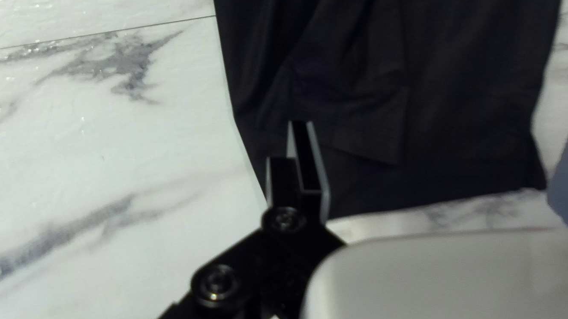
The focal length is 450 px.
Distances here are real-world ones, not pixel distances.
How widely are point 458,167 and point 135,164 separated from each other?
0.850 feet

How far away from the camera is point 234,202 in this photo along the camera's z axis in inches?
14.05

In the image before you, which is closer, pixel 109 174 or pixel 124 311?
pixel 109 174

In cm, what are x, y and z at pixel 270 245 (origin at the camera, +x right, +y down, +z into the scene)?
(-0.3, 2.0, 10.5)

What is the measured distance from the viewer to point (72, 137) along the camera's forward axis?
309 millimetres

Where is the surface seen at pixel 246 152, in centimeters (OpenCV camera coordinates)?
(-2.9, -0.6, 34.2)

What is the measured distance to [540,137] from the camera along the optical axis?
15.49 inches

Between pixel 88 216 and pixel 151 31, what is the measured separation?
0.149 meters

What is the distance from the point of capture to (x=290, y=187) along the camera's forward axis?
0.126m

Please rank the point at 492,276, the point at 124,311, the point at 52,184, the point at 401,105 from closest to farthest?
the point at 492,276 → the point at 52,184 → the point at 401,105 → the point at 124,311

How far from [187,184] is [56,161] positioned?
0.096 meters

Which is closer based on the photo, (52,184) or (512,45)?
(52,184)

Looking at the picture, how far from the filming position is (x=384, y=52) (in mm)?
332

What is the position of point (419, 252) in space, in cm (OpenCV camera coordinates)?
(2.3, 1.6, 8.1)

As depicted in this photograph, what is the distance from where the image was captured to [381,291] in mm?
74

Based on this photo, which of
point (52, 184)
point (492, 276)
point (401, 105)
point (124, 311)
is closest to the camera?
point (492, 276)

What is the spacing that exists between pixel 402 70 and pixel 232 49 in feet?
0.420

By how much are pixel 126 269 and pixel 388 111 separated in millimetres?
240

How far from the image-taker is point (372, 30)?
32.4cm

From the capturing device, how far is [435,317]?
2.75 inches

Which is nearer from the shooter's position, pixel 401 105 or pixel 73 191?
pixel 73 191

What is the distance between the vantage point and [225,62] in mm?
308

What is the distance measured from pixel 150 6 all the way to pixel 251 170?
141 millimetres
